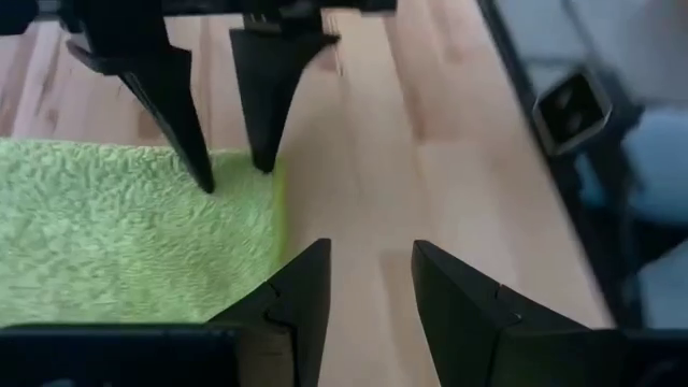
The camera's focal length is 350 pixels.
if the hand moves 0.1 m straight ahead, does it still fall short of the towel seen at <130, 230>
nope
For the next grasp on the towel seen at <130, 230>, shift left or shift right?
left
